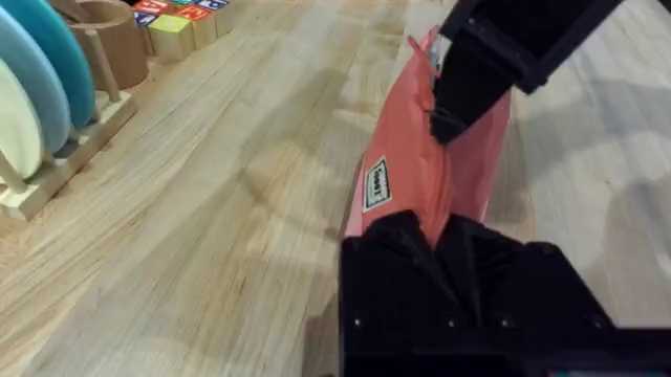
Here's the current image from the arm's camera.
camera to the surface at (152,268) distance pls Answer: ~231 millimetres
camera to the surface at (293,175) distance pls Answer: ~298 millimetres
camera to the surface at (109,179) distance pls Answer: ~273 millimetres
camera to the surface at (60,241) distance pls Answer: ~236 millimetres
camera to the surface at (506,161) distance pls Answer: ~342 millimetres
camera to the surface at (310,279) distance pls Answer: ~240 millimetres
